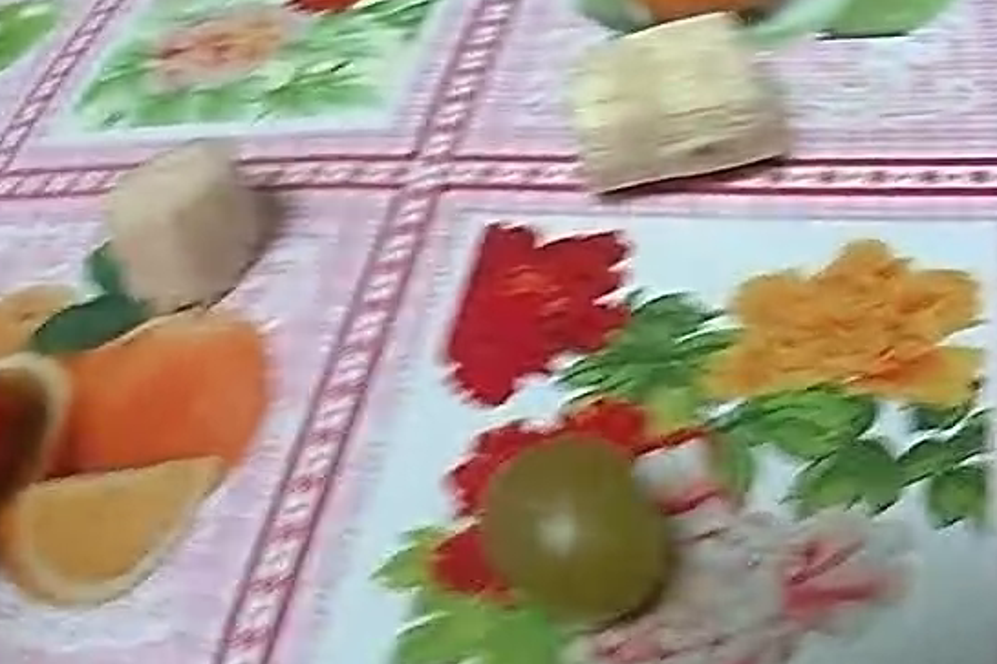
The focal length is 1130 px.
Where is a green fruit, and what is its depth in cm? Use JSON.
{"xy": [573, 529], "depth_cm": 14.6}
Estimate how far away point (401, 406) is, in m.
0.186
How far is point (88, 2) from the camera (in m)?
0.289
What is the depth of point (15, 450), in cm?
19.7
